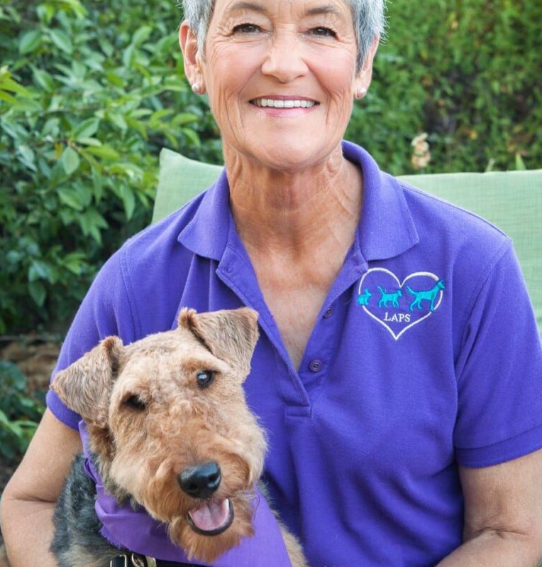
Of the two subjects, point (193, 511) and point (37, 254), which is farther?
point (37, 254)

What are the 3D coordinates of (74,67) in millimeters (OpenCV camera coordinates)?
(-833, -917, 4064)

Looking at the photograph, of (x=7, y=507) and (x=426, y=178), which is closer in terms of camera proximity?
(x=7, y=507)

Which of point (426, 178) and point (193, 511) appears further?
point (426, 178)

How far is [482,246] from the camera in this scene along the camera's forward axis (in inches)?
96.5

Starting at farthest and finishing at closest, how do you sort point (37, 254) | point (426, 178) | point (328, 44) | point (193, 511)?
point (37, 254) → point (426, 178) → point (328, 44) → point (193, 511)

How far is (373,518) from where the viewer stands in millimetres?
2474

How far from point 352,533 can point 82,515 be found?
2.24 ft

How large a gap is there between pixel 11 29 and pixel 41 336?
159cm

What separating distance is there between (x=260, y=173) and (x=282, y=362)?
19.5 inches

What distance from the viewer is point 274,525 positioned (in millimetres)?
2168

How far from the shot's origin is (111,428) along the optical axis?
6.72 ft

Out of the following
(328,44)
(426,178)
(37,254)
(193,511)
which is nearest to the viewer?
(193,511)

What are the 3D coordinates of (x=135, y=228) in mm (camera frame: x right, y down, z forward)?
(-721, -293, 5124)

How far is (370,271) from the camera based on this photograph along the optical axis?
244 cm

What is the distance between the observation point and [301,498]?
2.42 meters

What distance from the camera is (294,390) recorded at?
2.36 meters

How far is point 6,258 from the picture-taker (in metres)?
4.40

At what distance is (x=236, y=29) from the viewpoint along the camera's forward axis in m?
2.34

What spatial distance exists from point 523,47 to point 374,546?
17.3 ft

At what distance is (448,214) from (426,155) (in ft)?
6.62

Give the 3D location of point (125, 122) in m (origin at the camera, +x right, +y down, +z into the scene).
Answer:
(-0.56, -0.62, 3.71)

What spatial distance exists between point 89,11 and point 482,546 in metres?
3.53
